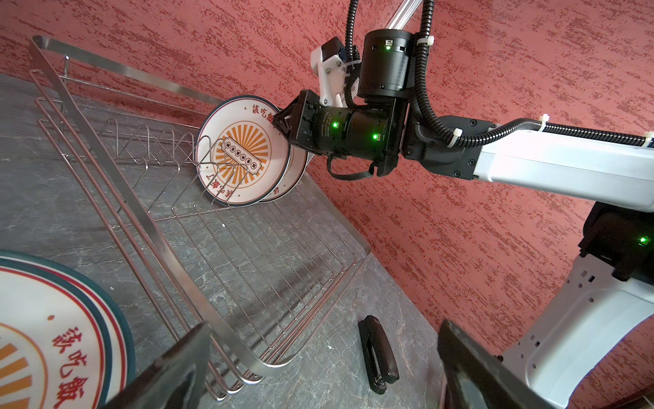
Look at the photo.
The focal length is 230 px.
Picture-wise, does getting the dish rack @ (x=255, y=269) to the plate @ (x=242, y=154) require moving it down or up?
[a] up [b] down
[a] up
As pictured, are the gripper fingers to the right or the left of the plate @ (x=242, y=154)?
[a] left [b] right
[b] right
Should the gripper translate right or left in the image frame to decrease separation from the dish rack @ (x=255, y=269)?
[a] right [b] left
[b] left
